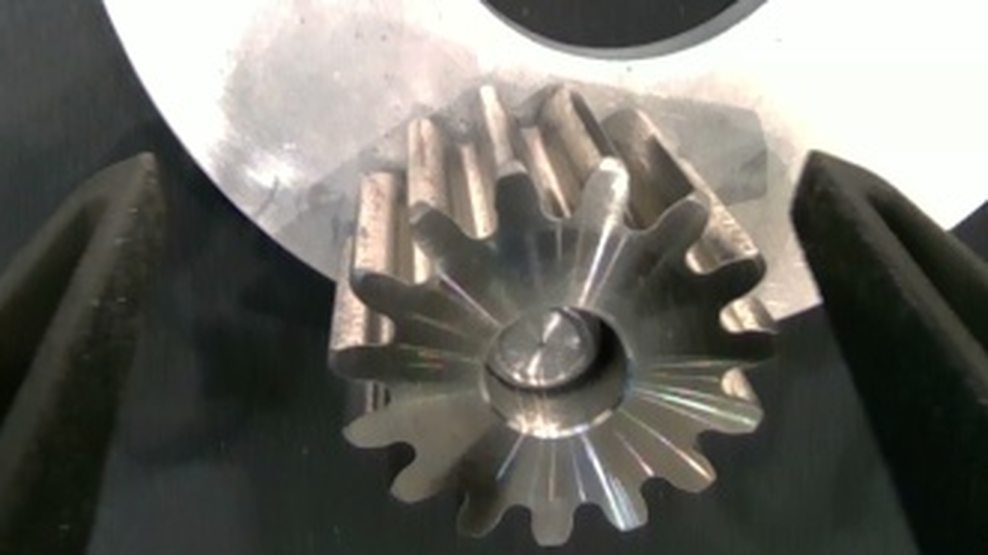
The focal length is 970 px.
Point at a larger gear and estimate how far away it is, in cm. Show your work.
Position in the image: (544, 335)
Opposite edges: (342, 284), (770, 350)
Span in pixels = sqrt((770 - 342)**2 + (350 - 284)**2) = 433 px
Real span ~ 4.8 cm
Distance = focal length * real span / span in pixels = 970 * 4.8 / 433 = 10.8 cm
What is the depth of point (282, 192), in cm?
13.3
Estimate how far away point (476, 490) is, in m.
0.117
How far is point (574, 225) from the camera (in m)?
0.104
